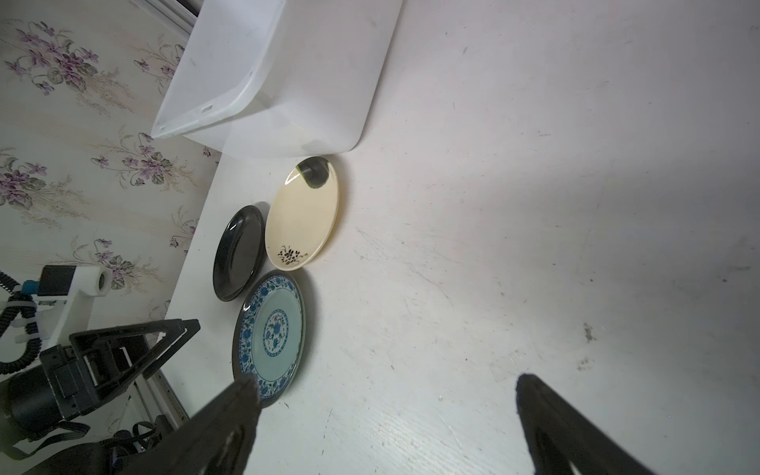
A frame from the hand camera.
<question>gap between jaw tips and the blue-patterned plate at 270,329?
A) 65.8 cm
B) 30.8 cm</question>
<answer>B</answer>
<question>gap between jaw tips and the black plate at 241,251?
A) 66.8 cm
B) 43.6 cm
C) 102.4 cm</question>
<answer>B</answer>
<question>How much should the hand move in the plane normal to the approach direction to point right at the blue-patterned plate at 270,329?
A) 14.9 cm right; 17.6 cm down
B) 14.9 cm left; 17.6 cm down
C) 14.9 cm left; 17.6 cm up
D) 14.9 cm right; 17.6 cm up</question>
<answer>B</answer>
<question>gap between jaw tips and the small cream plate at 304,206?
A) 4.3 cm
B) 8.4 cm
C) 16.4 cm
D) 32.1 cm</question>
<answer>D</answer>
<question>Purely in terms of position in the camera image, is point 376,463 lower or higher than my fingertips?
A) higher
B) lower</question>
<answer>B</answer>
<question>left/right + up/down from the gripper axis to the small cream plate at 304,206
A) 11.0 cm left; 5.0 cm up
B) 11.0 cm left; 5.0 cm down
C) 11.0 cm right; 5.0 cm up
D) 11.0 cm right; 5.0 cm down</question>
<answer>B</answer>
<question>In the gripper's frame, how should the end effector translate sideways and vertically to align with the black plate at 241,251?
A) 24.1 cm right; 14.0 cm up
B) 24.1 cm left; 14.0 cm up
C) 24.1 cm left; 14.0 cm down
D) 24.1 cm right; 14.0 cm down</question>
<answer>C</answer>
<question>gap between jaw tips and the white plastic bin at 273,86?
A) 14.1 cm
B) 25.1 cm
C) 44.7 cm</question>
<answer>B</answer>
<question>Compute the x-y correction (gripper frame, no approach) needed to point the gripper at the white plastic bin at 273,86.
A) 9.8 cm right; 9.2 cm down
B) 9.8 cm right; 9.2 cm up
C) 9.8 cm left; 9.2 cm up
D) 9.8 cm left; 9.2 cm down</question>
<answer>C</answer>
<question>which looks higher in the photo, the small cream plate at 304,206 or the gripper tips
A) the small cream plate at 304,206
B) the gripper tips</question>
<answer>A</answer>
